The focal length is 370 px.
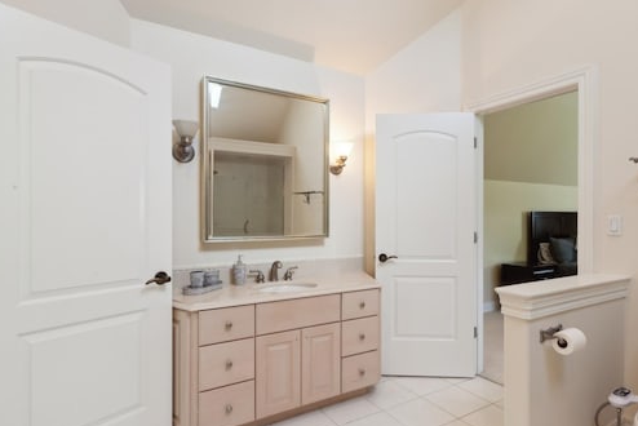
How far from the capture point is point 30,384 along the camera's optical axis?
1532mm

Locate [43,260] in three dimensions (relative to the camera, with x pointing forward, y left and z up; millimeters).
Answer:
(1576, 1071, -186)

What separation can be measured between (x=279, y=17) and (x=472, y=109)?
149 centimetres

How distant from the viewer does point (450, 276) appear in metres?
2.64

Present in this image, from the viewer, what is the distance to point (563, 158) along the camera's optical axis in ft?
14.5

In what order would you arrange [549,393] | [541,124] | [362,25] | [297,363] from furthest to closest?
[541,124]
[362,25]
[297,363]
[549,393]

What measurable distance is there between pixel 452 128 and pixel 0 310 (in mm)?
2624

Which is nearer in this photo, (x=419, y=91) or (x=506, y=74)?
(x=506, y=74)

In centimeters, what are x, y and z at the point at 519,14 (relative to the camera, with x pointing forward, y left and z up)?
(234, -134, 132)

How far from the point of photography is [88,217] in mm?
1685

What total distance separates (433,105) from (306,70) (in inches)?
40.3

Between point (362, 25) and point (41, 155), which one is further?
point (362, 25)

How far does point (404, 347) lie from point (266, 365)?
44.8 inches

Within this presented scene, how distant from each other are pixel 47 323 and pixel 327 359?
1380 millimetres

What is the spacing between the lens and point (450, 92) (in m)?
2.79

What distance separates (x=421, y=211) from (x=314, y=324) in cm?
114

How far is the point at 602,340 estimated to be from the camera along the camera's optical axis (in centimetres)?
170

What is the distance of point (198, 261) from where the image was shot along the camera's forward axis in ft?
8.09

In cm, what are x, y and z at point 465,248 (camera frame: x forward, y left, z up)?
(262, -108, -26)

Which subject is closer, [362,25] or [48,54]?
[48,54]

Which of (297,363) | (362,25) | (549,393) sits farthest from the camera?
(362,25)

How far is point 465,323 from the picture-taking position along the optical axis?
103 inches

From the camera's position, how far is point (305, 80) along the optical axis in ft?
9.42
